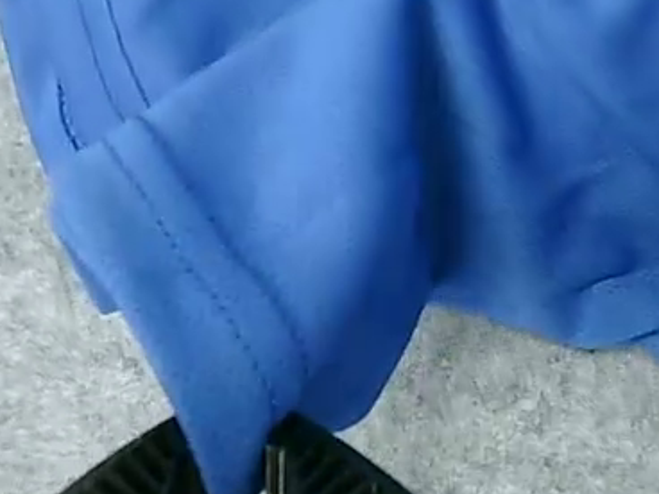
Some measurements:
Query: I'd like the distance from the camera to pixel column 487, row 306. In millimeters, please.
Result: 158
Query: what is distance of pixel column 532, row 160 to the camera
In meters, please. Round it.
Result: 0.15
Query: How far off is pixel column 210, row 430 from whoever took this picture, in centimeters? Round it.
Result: 12
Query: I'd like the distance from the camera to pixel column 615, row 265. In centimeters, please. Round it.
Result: 15
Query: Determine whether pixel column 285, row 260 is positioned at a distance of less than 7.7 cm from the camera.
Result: No.
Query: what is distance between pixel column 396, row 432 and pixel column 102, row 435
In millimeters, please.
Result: 65
